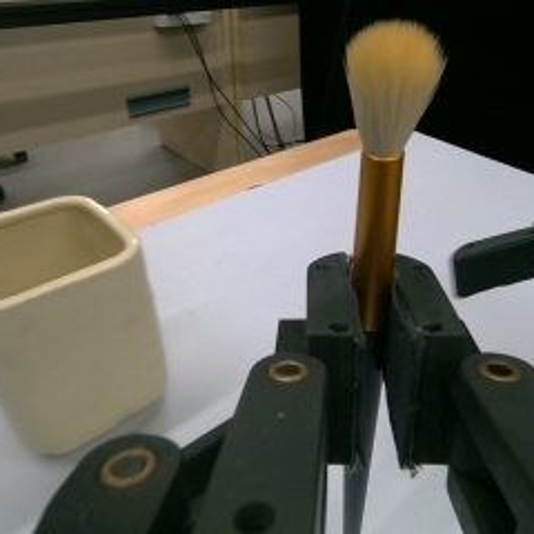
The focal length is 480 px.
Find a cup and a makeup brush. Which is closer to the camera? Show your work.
Cup: pixel (36, 270), depth ≈ 26.9 cm
Makeup brush: pixel (397, 61), depth ≈ 7.6 cm
Compare the depths: 7.6 < 26.9
Closer: makeup brush
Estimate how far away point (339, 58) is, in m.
1.466
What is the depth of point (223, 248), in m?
0.425
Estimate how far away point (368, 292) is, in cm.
9.7
